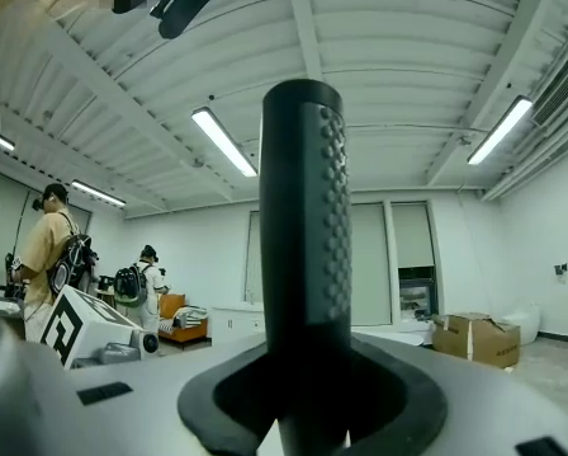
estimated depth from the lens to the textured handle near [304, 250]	0.06 m
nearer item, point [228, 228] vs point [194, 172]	point [194, 172]
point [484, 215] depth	2.33 m
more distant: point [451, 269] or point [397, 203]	point [397, 203]
